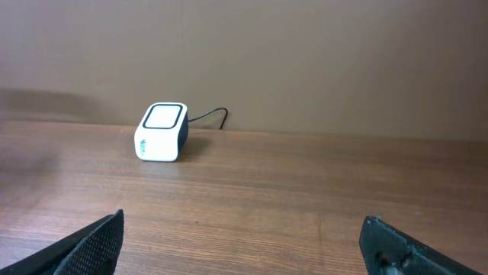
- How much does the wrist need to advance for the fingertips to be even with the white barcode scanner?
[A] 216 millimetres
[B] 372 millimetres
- B
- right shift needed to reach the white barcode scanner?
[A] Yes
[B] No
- B
